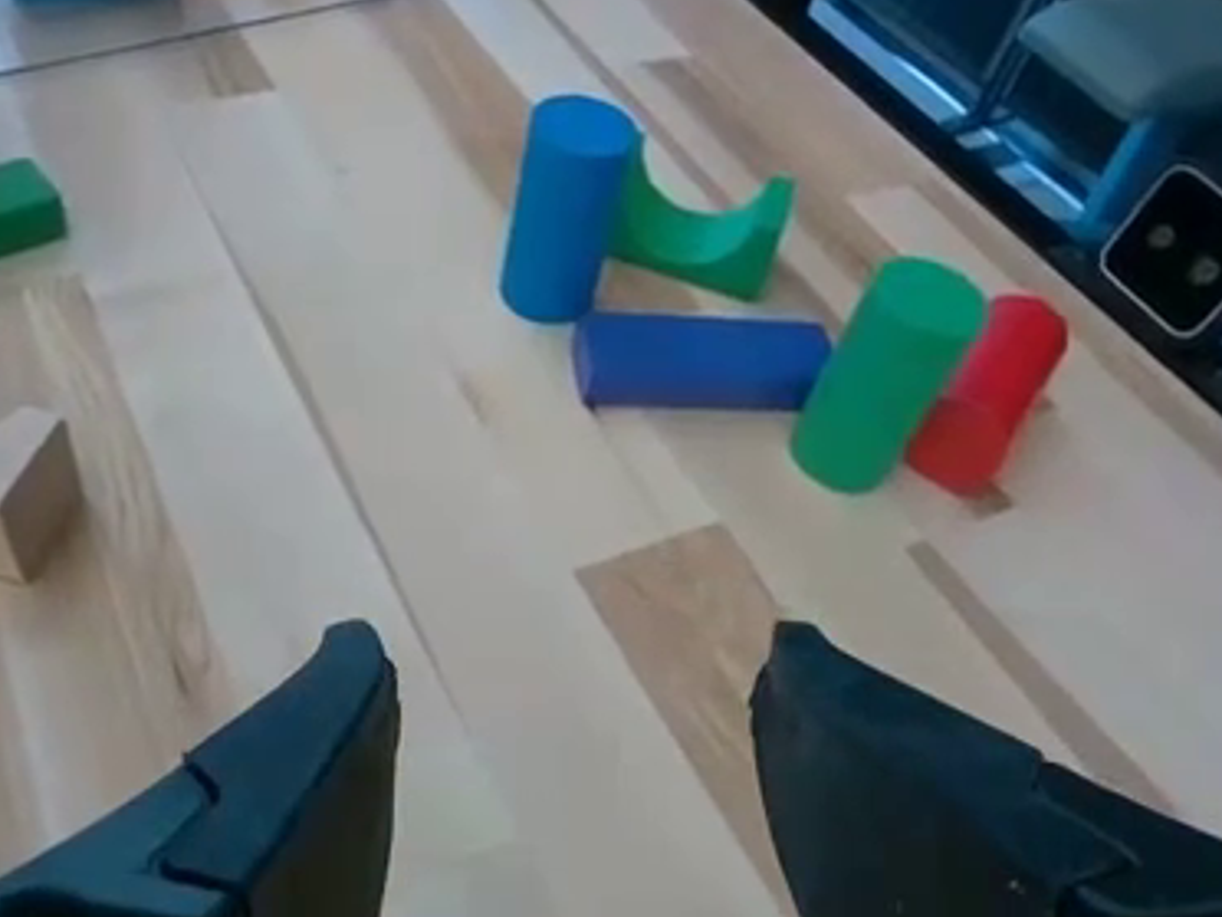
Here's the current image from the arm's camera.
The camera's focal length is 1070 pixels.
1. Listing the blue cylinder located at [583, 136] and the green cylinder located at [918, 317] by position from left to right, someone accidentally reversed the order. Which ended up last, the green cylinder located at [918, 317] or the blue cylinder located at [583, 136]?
the blue cylinder
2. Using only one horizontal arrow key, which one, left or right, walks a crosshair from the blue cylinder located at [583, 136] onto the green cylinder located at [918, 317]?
right
